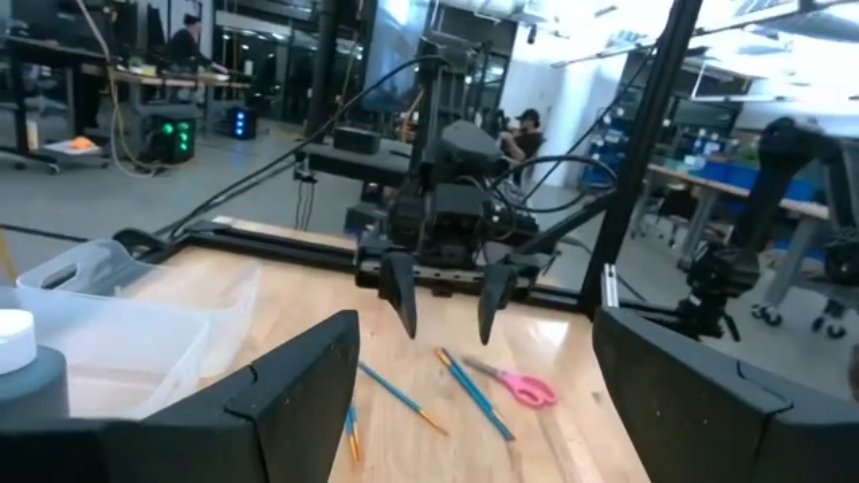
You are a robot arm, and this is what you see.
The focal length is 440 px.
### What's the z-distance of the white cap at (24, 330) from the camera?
21.4 cm

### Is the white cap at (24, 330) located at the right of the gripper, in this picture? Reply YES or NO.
NO

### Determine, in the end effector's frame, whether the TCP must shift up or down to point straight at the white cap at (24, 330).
down

